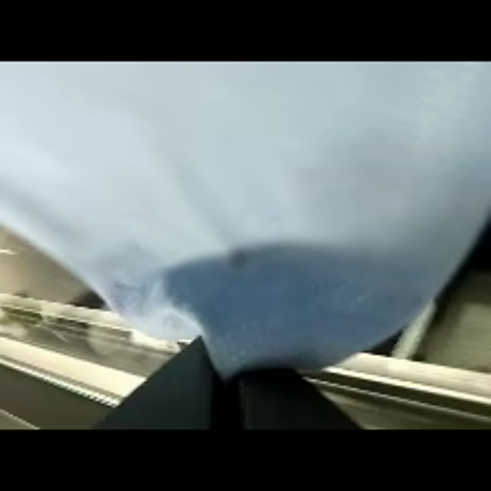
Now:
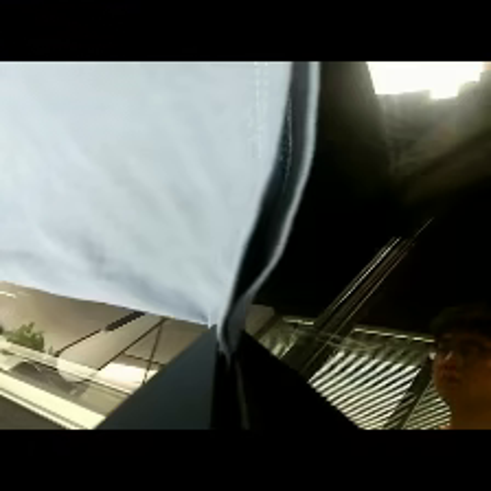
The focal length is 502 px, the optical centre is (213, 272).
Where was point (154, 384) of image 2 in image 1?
on the gripper
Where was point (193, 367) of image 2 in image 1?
on the gripper
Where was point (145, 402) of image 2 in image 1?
on the gripper
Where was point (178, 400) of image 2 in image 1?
on the gripper
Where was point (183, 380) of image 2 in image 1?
on the gripper
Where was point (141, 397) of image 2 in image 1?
on the gripper
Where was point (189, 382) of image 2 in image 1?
on the gripper
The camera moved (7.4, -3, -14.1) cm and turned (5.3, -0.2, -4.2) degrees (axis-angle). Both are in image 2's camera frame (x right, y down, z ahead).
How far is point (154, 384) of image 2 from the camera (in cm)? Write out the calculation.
Same point in image 1: it moves with the camera, so can't triangulate
Depth ≈ 11.9 cm
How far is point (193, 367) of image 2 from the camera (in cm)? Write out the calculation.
Same point in image 1: it moves with the camera, so can't triangulate
Depth ≈ 12.8 cm
